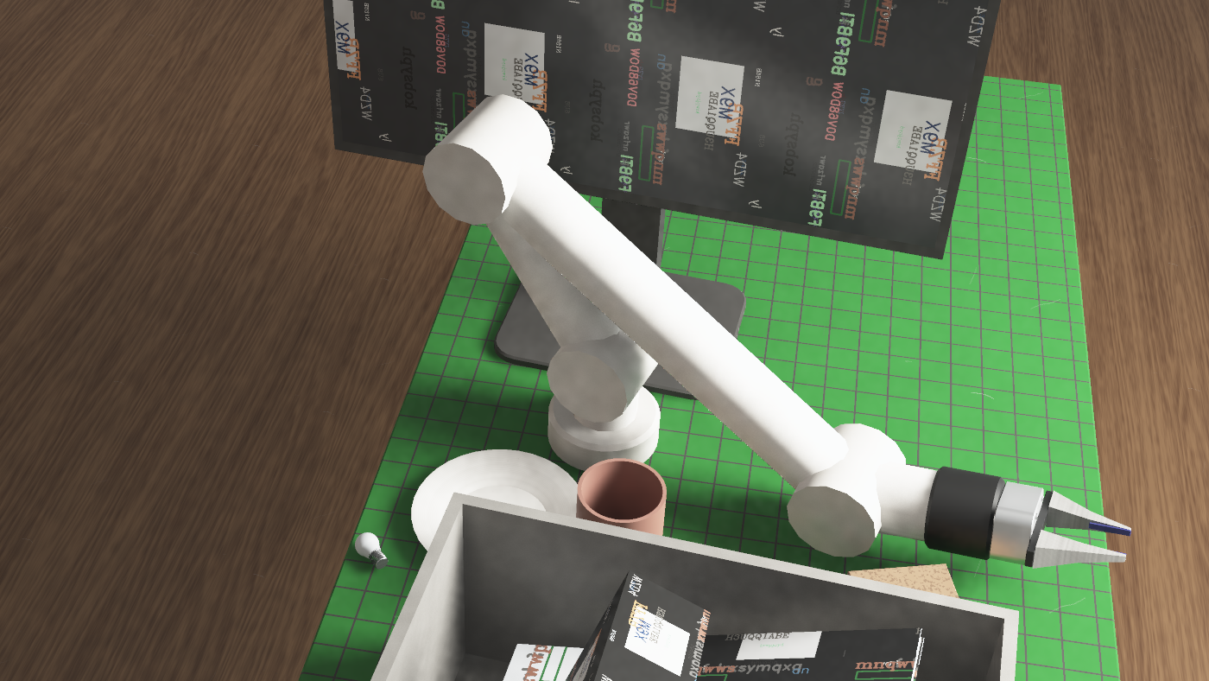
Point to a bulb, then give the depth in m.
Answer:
(370,550), 1.325 m

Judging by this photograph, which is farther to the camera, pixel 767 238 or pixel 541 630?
pixel 767 238

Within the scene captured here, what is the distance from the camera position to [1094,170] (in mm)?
3293

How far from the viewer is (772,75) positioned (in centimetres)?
135.7

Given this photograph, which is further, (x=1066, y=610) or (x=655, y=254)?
(x=655, y=254)

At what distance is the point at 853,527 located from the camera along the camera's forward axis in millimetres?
1301

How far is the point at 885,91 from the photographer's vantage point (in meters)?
1.34

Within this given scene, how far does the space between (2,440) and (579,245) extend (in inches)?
63.13

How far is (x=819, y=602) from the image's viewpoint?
1.13 metres

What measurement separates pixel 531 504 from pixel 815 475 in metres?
0.25

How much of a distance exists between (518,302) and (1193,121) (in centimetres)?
233.3

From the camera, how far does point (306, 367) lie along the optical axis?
2.74m

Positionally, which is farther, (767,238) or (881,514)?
(767,238)

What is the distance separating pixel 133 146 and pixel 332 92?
1868mm

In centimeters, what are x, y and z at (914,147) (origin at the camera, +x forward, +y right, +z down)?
(136.6, 26.0, -16.2)

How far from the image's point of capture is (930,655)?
3.737 ft

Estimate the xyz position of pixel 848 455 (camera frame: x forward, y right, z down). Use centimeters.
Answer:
(131.5, 19.7, 9.2)

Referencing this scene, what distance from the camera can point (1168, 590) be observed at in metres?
2.45
